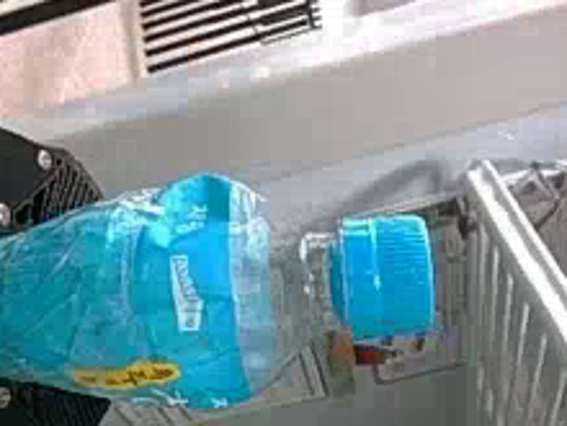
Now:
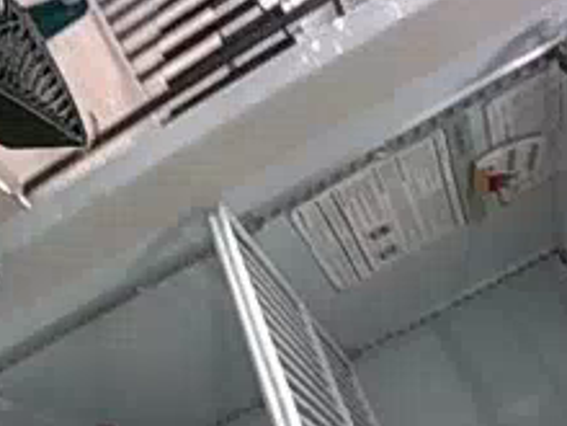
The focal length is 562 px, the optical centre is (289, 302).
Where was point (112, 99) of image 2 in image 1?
hidden
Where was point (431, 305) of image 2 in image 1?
out of view
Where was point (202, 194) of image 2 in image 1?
out of view
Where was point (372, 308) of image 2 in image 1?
out of view
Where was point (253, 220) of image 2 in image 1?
out of view
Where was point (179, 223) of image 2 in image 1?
out of view
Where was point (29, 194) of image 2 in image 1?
out of view
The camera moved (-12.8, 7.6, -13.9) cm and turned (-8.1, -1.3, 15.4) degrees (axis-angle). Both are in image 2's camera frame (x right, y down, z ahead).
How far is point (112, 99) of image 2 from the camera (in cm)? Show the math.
In image 1: hidden, so can't triangulate
Depth by eye ≈ 244.9 cm
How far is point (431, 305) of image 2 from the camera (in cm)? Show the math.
In image 1: out of view, so can't triangulate
Depth by eye ≈ 64.5 cm
